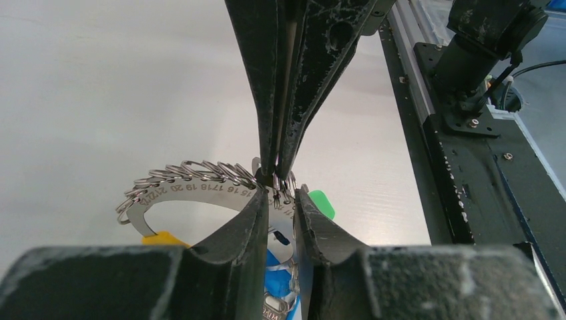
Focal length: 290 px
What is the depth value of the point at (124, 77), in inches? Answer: 14.2 in.
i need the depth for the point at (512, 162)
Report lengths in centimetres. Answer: 33.0 cm.
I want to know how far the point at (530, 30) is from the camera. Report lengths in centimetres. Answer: 28.7 cm.
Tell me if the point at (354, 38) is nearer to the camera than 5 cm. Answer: No.
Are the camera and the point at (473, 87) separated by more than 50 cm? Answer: No.
